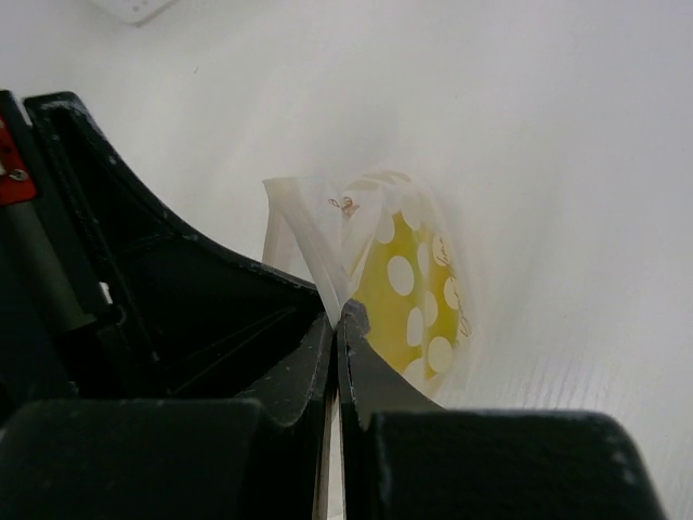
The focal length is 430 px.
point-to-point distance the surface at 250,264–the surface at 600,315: 22 cm
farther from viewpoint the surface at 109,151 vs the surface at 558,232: the surface at 558,232
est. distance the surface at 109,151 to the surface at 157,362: 5 cm
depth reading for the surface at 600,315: 25 cm
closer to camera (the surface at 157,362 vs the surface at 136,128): the surface at 157,362
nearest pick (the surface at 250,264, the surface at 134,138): the surface at 250,264
